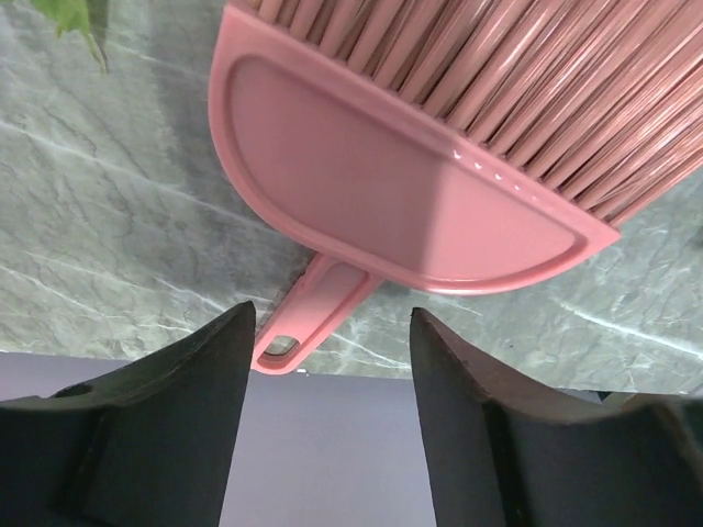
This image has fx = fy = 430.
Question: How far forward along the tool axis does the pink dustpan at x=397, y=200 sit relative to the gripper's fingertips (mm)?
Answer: 11 mm

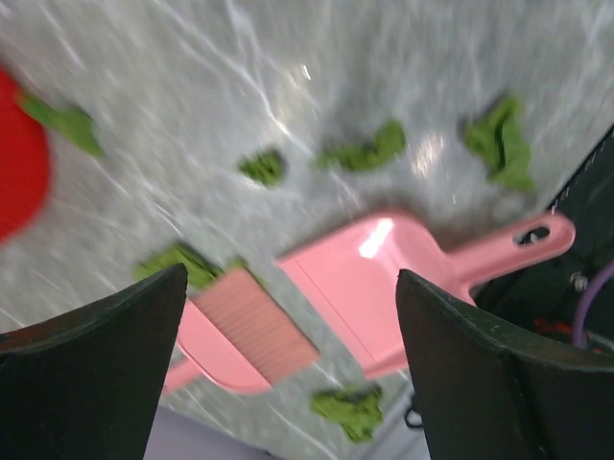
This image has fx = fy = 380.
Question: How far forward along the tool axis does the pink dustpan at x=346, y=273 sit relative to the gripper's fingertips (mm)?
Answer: 97 mm

